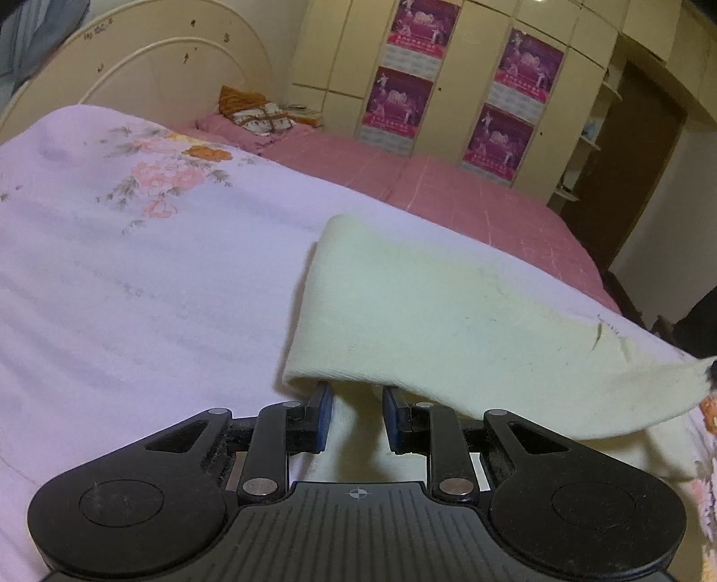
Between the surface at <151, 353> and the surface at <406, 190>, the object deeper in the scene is the surface at <406, 190>.
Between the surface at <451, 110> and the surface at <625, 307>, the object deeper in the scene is the surface at <625, 307>.
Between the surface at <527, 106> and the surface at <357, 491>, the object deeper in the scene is the surface at <527, 106>.
